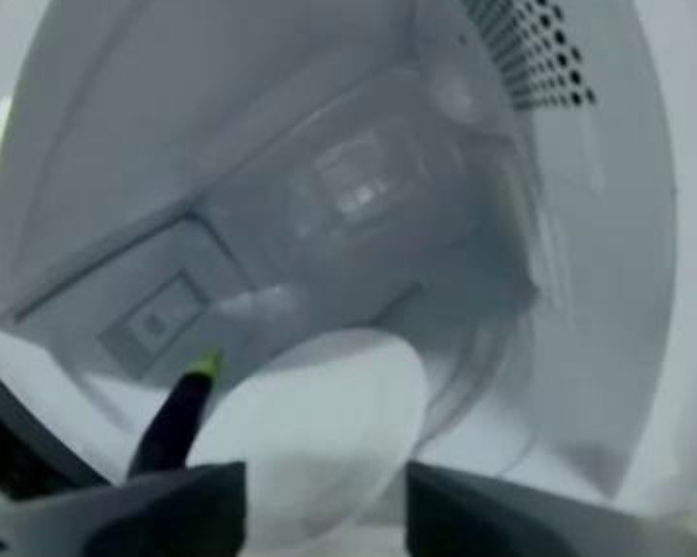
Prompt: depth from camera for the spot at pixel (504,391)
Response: 12.1 centimetres

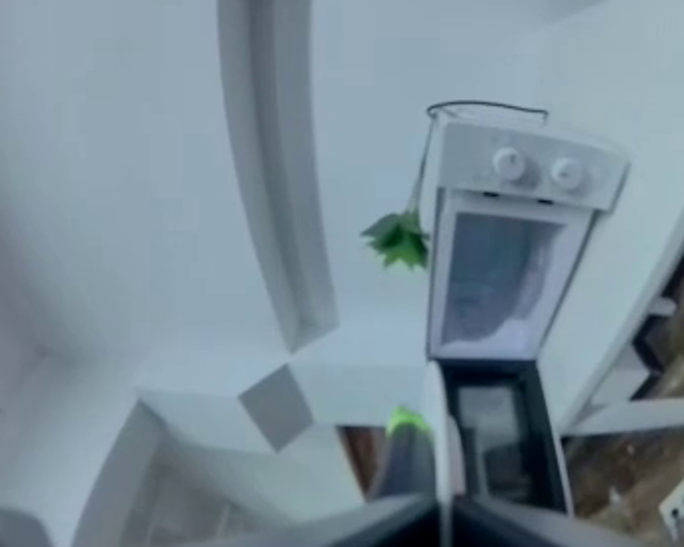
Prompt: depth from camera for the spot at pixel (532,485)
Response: 32.7 centimetres

